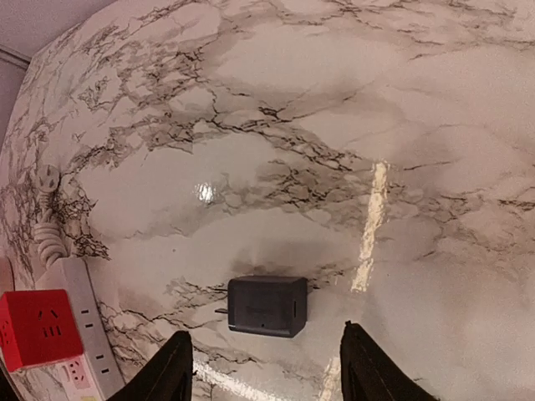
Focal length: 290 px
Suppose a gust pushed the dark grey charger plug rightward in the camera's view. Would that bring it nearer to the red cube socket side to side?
no
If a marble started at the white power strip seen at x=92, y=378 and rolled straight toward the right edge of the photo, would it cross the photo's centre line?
yes
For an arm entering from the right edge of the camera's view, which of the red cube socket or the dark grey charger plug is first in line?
the dark grey charger plug
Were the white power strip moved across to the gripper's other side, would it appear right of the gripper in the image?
yes
